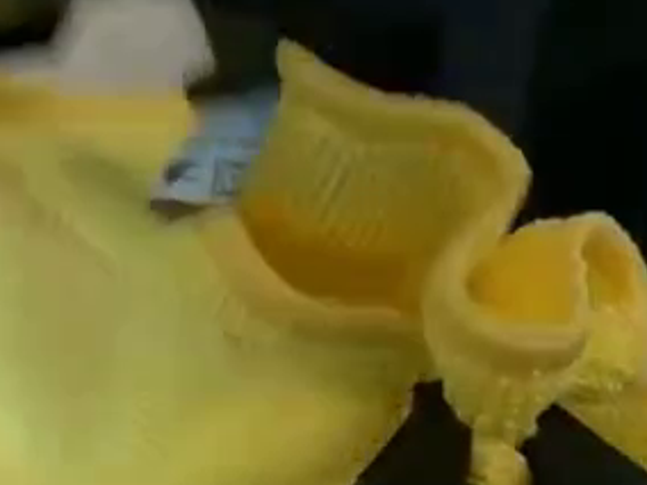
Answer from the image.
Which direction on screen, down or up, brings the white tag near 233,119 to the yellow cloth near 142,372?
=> down
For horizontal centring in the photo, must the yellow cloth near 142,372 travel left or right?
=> right
